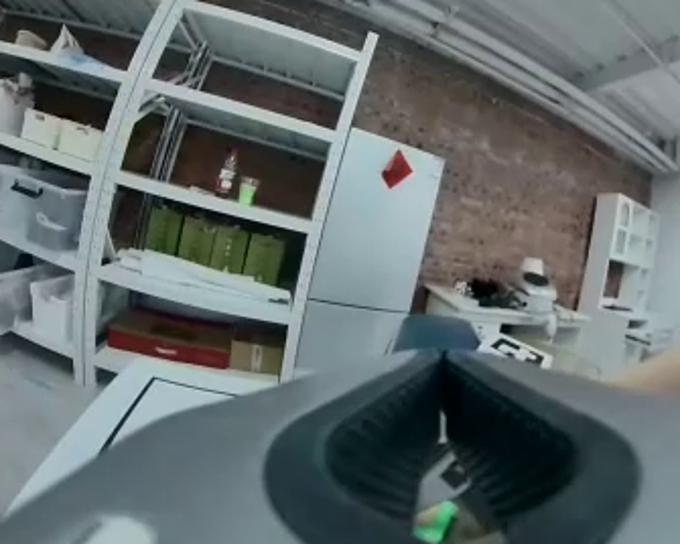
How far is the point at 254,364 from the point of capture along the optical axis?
5.527 feet

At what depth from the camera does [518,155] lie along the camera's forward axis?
214.0cm

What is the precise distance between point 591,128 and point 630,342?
6.833ft

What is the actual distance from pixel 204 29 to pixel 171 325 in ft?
5.37

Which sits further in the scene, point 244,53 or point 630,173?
point 630,173

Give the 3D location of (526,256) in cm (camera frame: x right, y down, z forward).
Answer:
(161.1, -7.8, 235.9)

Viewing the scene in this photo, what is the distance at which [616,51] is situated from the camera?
1319 mm

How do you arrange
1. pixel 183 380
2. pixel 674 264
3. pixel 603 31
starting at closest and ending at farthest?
pixel 183 380 → pixel 603 31 → pixel 674 264

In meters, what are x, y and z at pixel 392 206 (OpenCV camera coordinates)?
(0.251, -0.320, 1.467)

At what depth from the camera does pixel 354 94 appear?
1288 mm

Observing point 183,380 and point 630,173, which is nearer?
point 183,380

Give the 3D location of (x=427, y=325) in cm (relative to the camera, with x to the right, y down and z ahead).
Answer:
(30.3, 20.0, 108.3)

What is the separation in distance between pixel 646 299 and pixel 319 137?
12.688ft

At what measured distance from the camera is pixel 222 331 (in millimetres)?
1863

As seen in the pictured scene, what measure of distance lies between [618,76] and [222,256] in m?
3.11

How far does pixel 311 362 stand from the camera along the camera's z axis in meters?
1.60

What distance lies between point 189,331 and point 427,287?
1552 millimetres

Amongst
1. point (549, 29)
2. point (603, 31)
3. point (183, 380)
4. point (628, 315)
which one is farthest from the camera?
point (628, 315)

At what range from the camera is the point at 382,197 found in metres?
1.45

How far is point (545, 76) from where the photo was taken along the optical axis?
159.8 cm

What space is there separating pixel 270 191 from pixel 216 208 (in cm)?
68.7

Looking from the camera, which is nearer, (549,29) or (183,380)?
(183,380)

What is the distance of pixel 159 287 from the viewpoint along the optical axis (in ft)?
4.59
